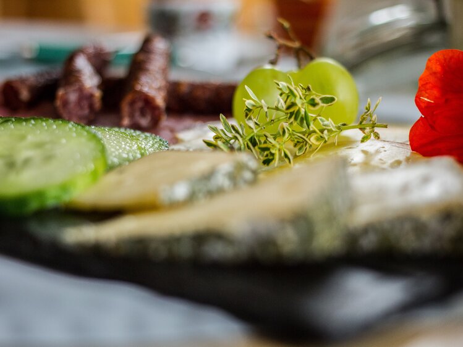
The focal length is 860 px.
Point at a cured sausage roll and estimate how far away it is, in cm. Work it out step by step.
Pixel: (146, 86)
Edges: (138, 128), (156, 35)
Span in pixels = √((156 - 138)² + (128 - 35)²) = 95 px
Physical span ≈ 3.4 cm
Depth = focal length × physical span / span in pixels = 860 × 3.4 / 95 = 30.8 cm
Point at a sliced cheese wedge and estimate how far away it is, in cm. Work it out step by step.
Pixel: (238, 221)
Edges: (67, 243), (347, 206)
Span in pixels = √((347 - 67)² + (243 - 206)²) = 282 px
Physical span ≈ 6.0 cm
Depth = focal length × physical span / span in pixels = 860 × 6.0 / 282 = 18.3 cm
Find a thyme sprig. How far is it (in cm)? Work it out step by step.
Pixel: (290, 127)
Edges: (203, 141), (375, 115)
Span in pixels = √((375 - 203)² + (141 - 115)²) = 174 px
Physical span ≈ 4.8 cm
Depth = focal length × physical span / span in pixels = 860 × 4.8 / 174 = 23.7 cm
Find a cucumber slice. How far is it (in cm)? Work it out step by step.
Pixel: (128, 144)
Edges: (103, 142), (168, 147)
Span in pixels = √((168 - 103)² + (147 - 142)²) = 65 px
Physical span ≈ 1.8 cm
Depth = focal length × physical span / span in pixels = 860 × 1.8 / 65 = 23.8 cm
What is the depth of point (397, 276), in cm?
18.4
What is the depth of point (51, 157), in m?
0.207
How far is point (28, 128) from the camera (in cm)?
22.3
